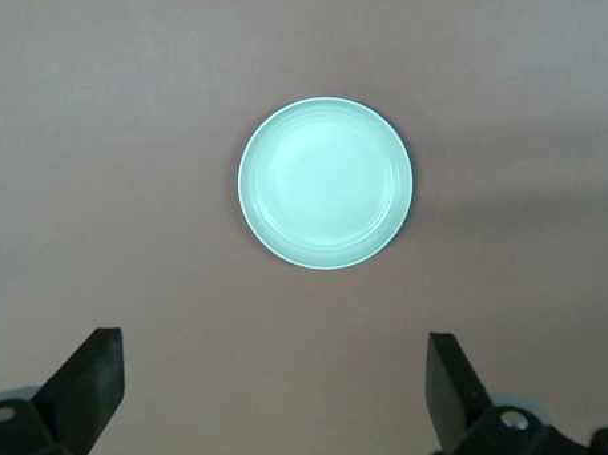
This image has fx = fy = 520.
Check whether the width of the mint green plate is under 0.37 meters.
1. No
2. Yes
2
